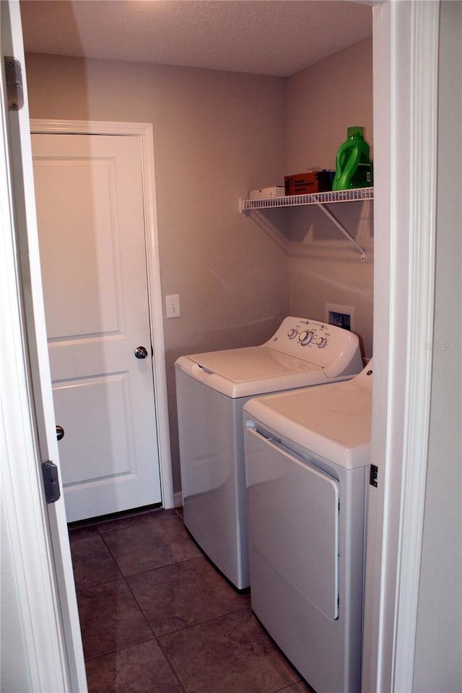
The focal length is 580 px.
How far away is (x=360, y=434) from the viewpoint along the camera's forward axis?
174cm

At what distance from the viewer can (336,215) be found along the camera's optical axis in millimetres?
2910

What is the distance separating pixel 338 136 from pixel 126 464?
6.70ft

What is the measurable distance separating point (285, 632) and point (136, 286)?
5.92 ft

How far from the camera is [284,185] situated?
3.12 metres

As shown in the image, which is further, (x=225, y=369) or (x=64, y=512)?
(x=225, y=369)

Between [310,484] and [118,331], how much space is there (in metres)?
1.62

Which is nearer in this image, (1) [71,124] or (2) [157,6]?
(2) [157,6]

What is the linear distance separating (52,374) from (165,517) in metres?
1.01

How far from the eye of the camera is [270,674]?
206 centimetres

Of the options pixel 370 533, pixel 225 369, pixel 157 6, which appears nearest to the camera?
pixel 370 533

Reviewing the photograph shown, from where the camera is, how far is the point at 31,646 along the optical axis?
1154 millimetres

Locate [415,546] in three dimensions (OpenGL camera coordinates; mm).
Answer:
(452, -490, -1417)

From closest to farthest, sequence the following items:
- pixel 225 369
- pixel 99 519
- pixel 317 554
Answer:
1. pixel 317 554
2. pixel 225 369
3. pixel 99 519

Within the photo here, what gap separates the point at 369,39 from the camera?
255cm

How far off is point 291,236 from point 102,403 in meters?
1.43

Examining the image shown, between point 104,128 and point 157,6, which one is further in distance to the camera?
point 104,128

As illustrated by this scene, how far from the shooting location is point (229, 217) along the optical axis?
3.21 metres

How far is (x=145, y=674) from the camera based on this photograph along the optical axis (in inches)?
82.3

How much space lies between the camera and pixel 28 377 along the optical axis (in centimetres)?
110

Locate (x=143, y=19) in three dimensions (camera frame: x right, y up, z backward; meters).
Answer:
(-0.35, 1.29, -2.28)

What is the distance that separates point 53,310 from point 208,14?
59.7 inches

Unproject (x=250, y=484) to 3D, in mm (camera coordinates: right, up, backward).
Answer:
(73, -522, -2197)
